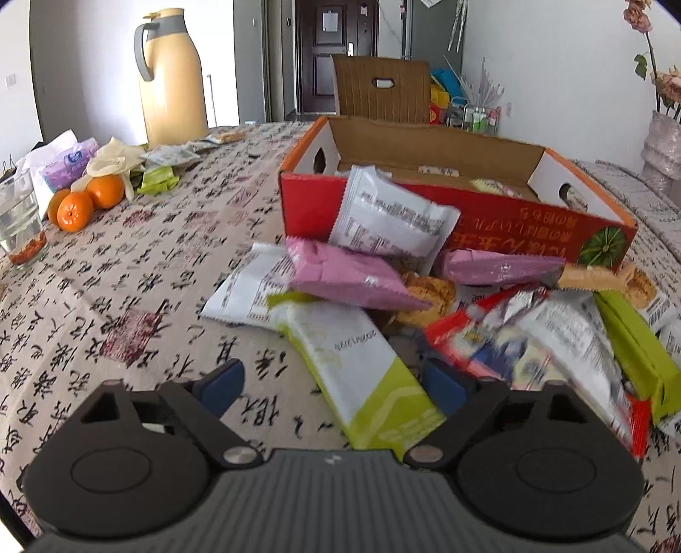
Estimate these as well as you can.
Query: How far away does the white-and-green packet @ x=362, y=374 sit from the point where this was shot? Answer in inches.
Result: Somewhere near 5.4 in.
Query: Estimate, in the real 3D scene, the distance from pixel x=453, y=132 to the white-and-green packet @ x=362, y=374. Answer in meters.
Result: Around 0.359 m.
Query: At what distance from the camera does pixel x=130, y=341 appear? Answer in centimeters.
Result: Pixel x=130, y=341 sits about 18.0 cm away.
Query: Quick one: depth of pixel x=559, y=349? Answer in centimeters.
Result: 12.6 cm, roughly.
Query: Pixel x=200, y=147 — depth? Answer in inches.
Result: Roughly 18.9 in.
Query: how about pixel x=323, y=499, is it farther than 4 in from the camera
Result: no
